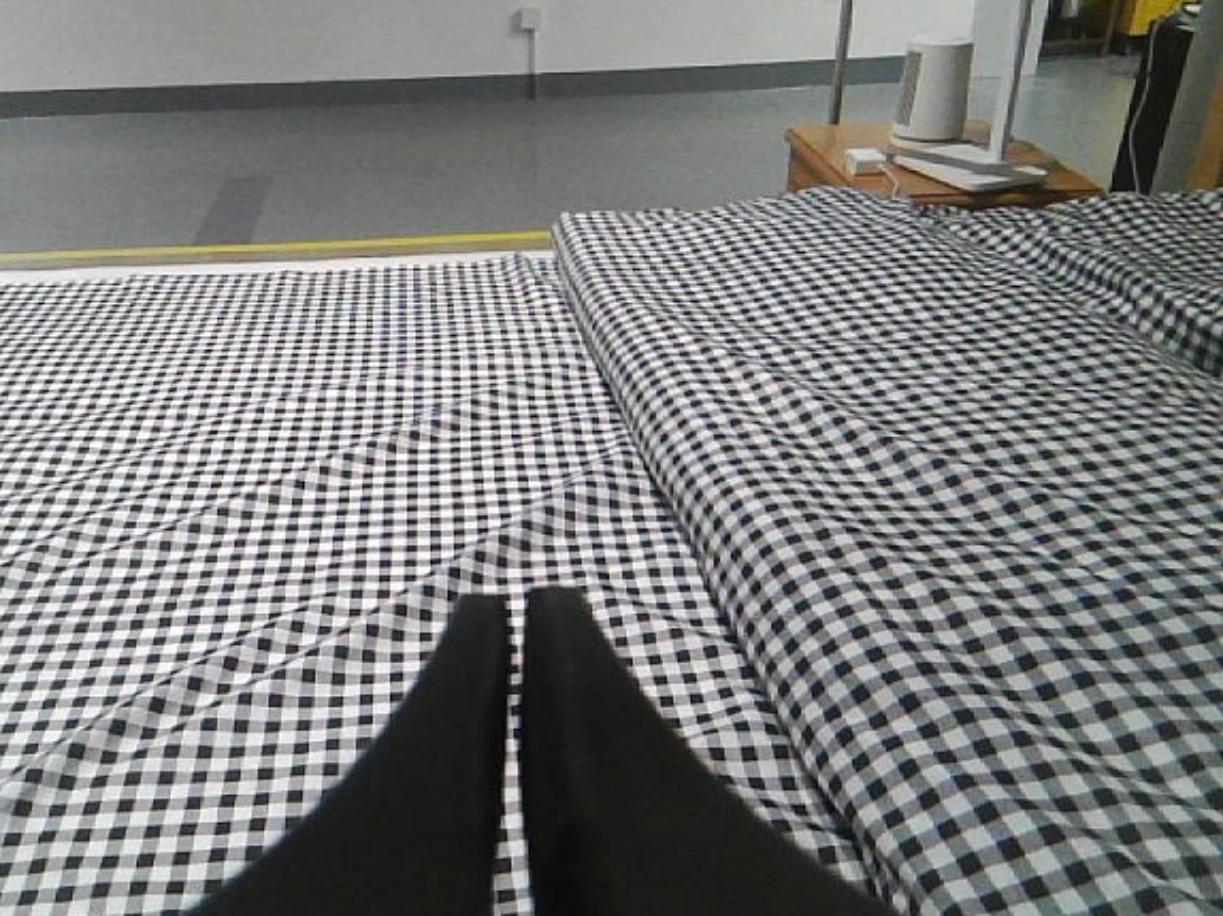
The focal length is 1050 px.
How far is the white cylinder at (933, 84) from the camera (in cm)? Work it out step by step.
Real size ≈ 17.9 cm
Opposite edges: (927, 141), (939, 38)
Apparent size = √((939 - 927)² + (141 - 38)²) = 104 px
Distance = focal length × real size / apparent size = 1050 × 17.9 / 104 = 180.7 cm
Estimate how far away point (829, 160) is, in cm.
190.1
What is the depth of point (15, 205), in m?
3.601
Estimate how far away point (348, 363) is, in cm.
121.7
